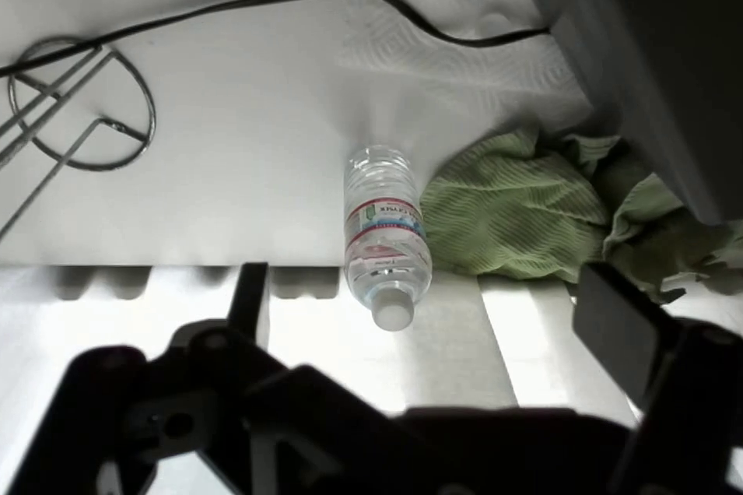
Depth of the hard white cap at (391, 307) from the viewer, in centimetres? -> The depth is 36.3 centimetres.
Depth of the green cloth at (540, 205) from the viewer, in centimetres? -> The depth is 50.0 centimetres.
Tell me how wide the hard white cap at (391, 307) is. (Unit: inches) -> 1.0 inches, roughly.
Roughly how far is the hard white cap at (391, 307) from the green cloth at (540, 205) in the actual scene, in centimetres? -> Estimated: 21.2 centimetres.
